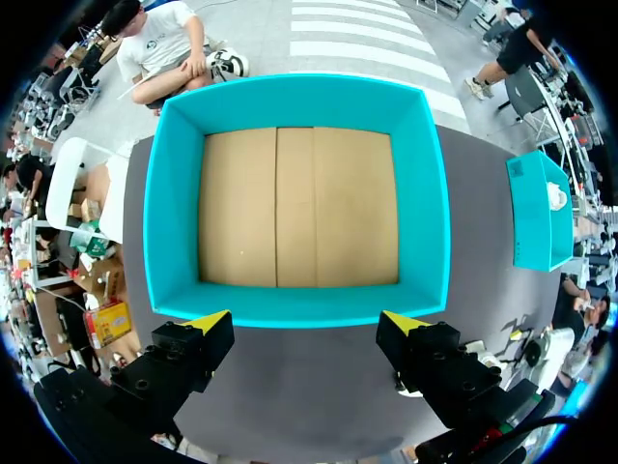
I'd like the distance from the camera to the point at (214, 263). 33.2 cm
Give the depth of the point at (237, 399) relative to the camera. 33.8 cm
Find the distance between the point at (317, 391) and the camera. 34.0 cm
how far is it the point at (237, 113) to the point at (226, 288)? 28.6 cm
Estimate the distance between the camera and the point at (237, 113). 27.2 cm
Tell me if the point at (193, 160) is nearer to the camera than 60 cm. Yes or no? yes
